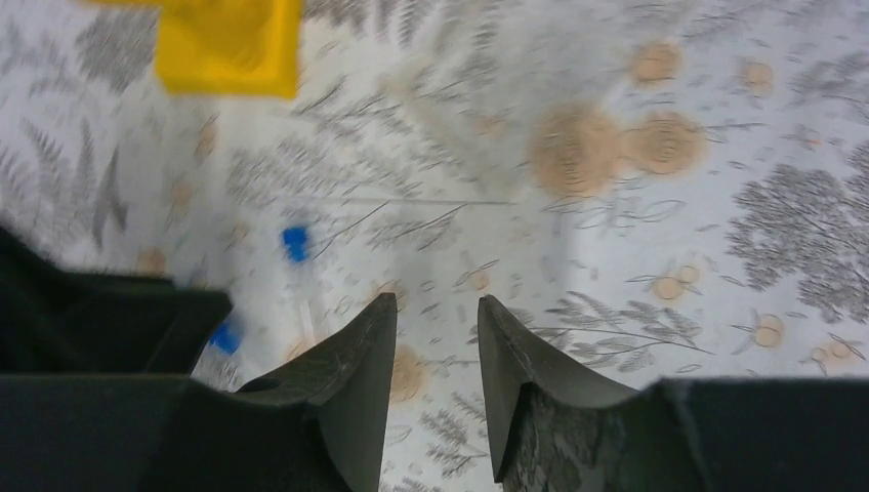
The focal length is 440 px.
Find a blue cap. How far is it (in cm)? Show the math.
Location: (294, 235)
Opposite edges: (295, 227), (295, 261)
Span in the image = 261 − 227 = 34 px
True span ≈ 1.8 cm
Distance from the camera = focal length × true span / span in the image = 440 × 1.8 / 34 = 23.3 cm
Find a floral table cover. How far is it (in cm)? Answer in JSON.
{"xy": [674, 260], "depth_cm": 20.8}
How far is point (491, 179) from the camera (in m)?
0.22
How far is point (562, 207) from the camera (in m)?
0.22
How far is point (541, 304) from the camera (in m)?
0.22
